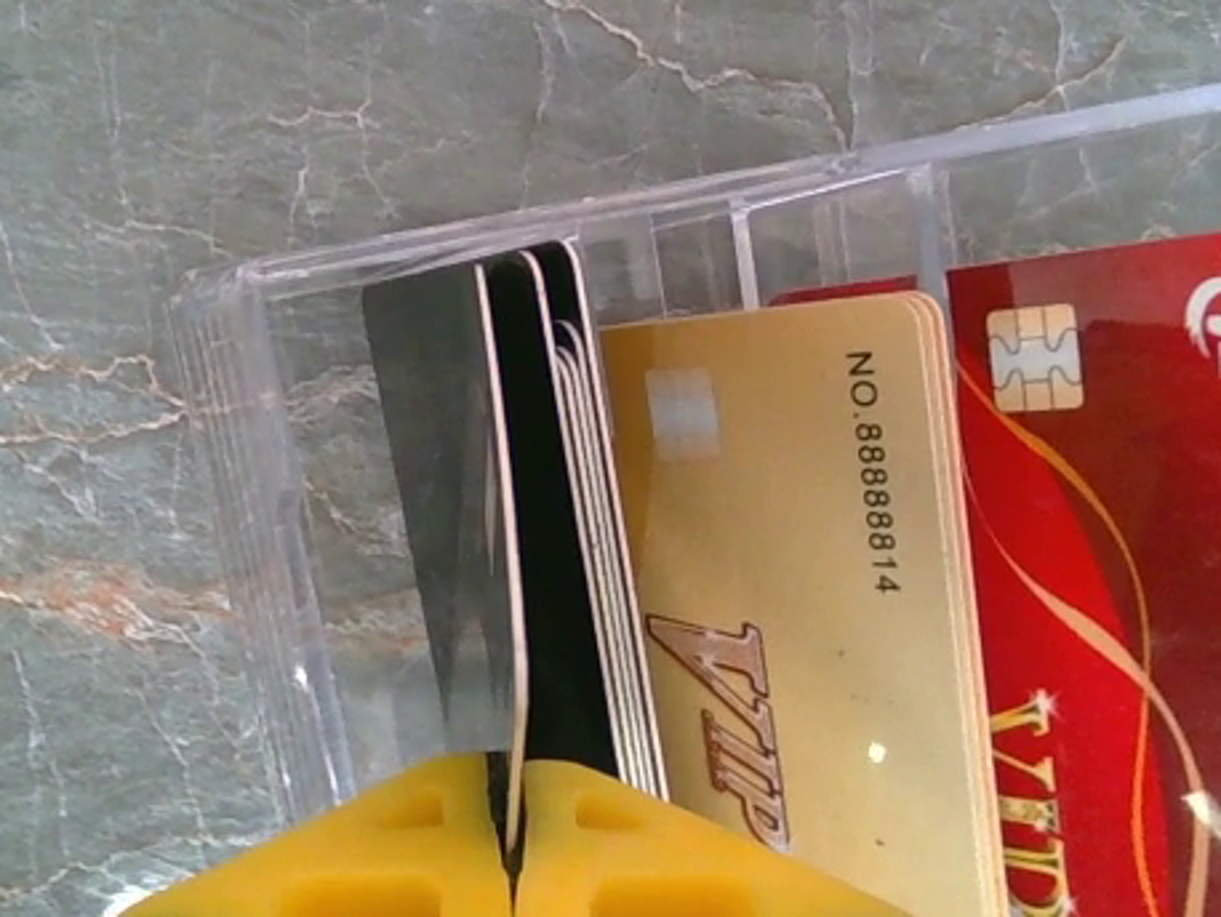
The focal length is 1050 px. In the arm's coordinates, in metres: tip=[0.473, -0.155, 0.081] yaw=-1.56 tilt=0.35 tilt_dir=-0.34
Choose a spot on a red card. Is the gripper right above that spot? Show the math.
Red card: at (1166, 387)
Spot straight below the gripper: (465, 620)
Offset right in the image ~ 0.065 m
Offset up in the image ~ 0.035 m
Image right, in the arm's axes = (cos(yaw), sin(yaw)) = (cos(-1.56), sin(-1.56)) = (0.011, -1.000)
Image up, in the arm's axes = (-sin(yaw), cos(yaw)) = (1.000, 0.011)
Move = offset right * image right + offset up * image up = 0.065 * (0.011, -1.000) + 0.035 * (1.000, 0.011) = (0.036, -0.065) m
Target = tip + move = (0.473, -0.155) + (0.036, -0.065) = (0.509, -0.220) m
Length of the move = sqrt(0.036**2 + (-0.065)**2) = 0.074 m
Lined up (within 0.02 m)? 0.074 >= 0.02, so no
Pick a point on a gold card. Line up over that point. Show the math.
Gold card: at (787, 433)
Spot straight below the gripper: (465, 620)
Offset right in the image ~ 0.031 m
Offset up in the image ~ 0.032 m
Image right, in the arm's axes = (cos(yaw), sin(yaw)) = (cos(-1.56), sin(-1.56)) = (0.011, -1.000)
Image up, in the arm's axes = (-sin(yaw), cos(yaw)) = (1.000, 0.011)
Move = offset right * image right + offset up * image up = 0.031 * (0.011, -1.000) + 0.032 * (1.000, 0.011) = (0.032, -0.031) m
Target = tip + move = (0.473, -0.155) + (0.032, -0.031) = (0.505, -0.186) m
Length of the move = sqrt(0.032**2 + (-0.031)**2) = 0.045 m
Lined up to begin with (within 0.02 m)? 0.045 >= 0.02, so no
